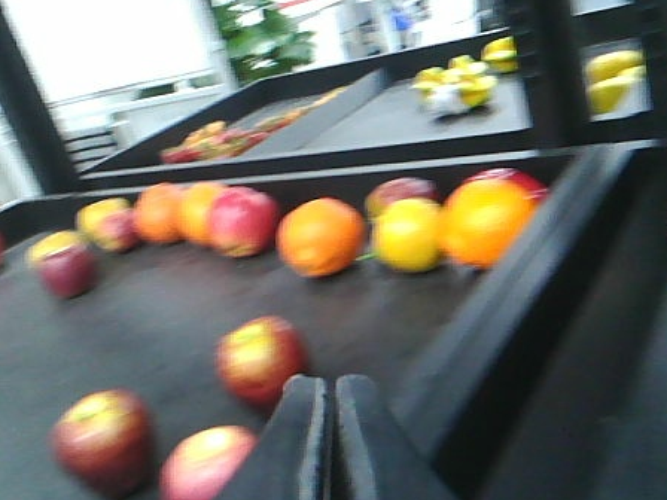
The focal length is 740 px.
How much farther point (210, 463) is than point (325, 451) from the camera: 38.9 cm.
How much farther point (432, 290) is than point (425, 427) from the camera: 32.3 cm.
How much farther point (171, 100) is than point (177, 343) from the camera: 135.0 cm.
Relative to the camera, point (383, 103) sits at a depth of 166.1 cm.
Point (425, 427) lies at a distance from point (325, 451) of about 37.1 cm.
